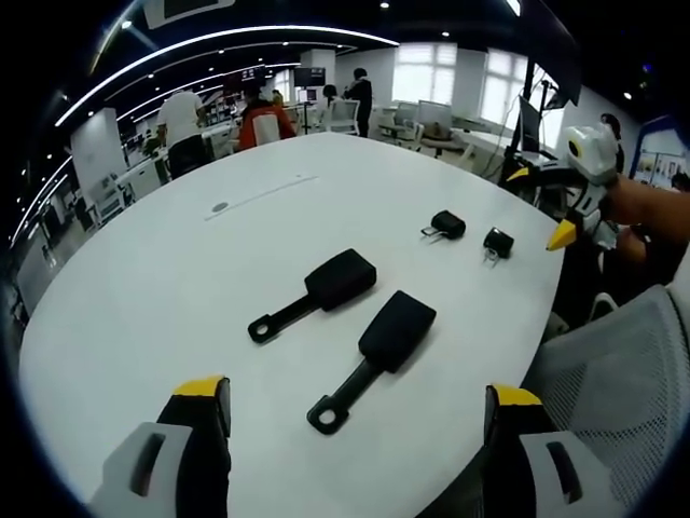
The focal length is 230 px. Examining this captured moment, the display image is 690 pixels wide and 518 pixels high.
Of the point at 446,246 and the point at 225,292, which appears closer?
the point at 225,292

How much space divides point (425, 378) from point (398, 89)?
529.6 centimetres

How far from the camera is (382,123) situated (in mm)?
3180

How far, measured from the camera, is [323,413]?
0.559 ft

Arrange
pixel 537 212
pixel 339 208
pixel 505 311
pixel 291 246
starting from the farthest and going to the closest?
pixel 537 212 > pixel 339 208 > pixel 291 246 > pixel 505 311

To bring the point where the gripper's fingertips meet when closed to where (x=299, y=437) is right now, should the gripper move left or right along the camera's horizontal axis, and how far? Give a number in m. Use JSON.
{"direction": "left", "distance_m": 0.051}

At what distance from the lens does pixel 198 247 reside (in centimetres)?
32.2

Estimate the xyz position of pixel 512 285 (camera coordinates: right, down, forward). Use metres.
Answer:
(0.236, 0.014, 0.283)

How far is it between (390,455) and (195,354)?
221 millimetres

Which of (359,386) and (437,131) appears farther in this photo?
(437,131)

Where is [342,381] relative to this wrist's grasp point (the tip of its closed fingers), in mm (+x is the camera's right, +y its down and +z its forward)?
(-15, 38, 78)

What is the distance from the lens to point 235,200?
0.44m

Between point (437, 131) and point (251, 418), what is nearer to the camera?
point (251, 418)

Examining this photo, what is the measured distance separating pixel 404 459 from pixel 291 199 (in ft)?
1.49

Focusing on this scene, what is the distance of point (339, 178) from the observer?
1.661 ft

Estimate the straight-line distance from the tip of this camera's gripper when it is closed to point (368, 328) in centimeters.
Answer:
9.3

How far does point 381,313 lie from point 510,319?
179 millimetres

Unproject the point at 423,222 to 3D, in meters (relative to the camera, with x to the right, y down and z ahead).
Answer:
(0.119, -0.093, 0.379)

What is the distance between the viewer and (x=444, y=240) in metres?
0.35

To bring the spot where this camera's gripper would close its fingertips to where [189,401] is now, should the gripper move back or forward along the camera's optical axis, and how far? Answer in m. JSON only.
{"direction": "back", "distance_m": 0.053}

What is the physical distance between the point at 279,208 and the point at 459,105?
15.241ft

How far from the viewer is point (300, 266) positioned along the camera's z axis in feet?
0.97

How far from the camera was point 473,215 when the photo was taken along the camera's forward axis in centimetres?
41.6

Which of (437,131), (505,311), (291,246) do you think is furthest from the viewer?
(437,131)

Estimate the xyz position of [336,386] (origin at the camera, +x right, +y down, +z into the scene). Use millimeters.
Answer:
(-16, 100, 190)

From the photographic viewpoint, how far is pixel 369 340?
0.20 metres

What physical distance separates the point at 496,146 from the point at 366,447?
6.269ft
